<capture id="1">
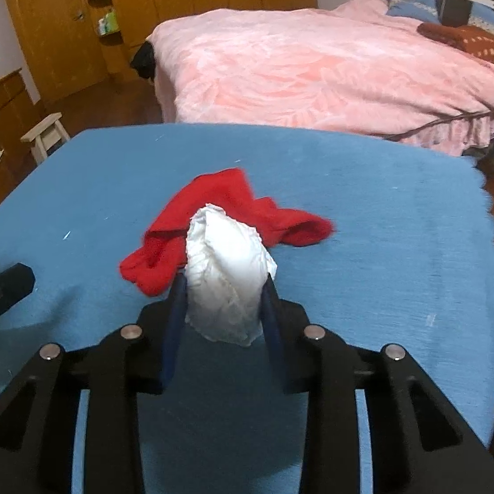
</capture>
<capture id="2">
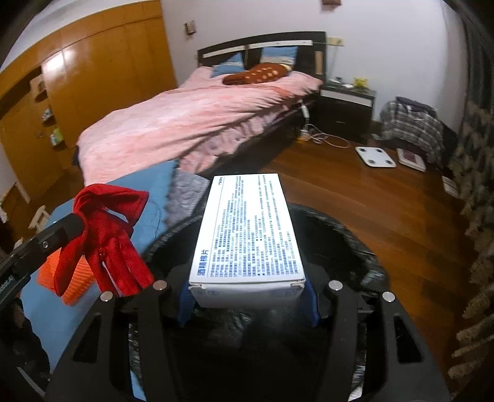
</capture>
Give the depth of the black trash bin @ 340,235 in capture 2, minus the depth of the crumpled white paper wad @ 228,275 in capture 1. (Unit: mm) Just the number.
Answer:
134
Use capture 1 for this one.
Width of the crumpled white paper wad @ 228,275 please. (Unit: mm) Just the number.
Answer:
34
